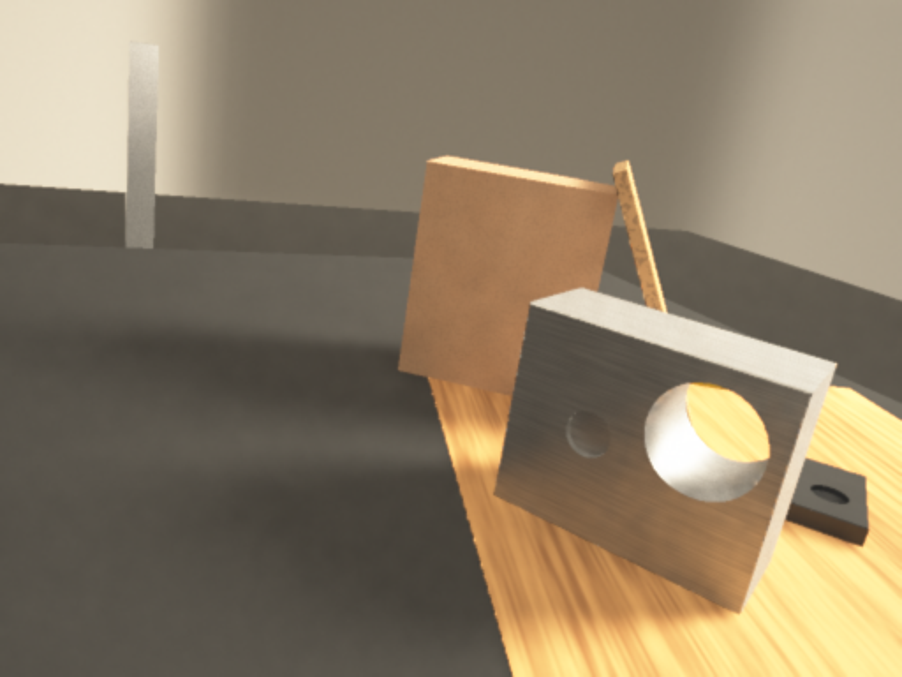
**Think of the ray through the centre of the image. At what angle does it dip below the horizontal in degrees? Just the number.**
18

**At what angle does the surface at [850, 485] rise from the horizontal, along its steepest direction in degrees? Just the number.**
1

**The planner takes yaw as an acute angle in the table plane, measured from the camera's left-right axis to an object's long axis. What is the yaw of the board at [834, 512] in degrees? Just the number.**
63

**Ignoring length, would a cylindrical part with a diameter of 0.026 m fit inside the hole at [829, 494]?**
nope

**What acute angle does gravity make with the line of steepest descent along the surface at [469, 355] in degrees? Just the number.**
0

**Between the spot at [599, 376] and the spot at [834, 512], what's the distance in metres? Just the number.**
0.141

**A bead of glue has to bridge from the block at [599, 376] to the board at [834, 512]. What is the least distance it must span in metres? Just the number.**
0.042

